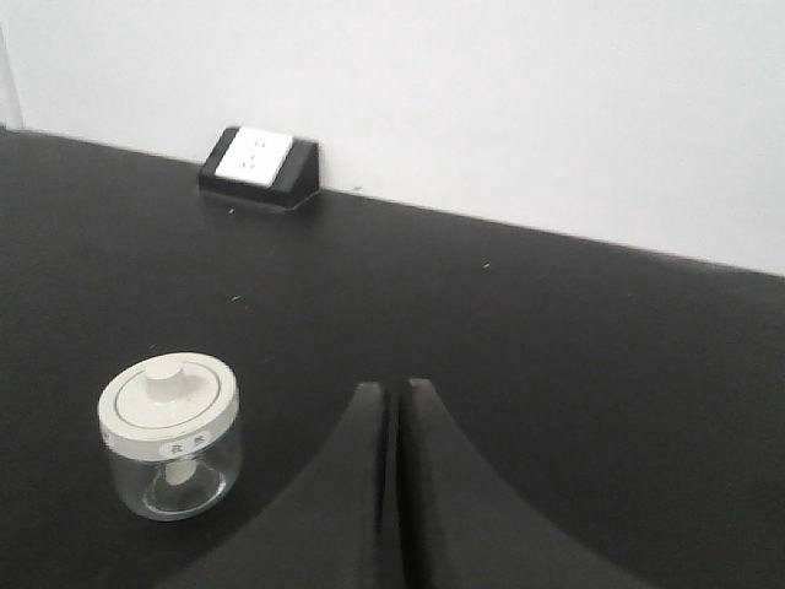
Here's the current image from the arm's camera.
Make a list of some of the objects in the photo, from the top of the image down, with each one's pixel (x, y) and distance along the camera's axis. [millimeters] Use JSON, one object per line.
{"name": "black box", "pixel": [297, 179], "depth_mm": 821}
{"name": "clear jar with white lid", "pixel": [169, 423], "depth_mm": 352}

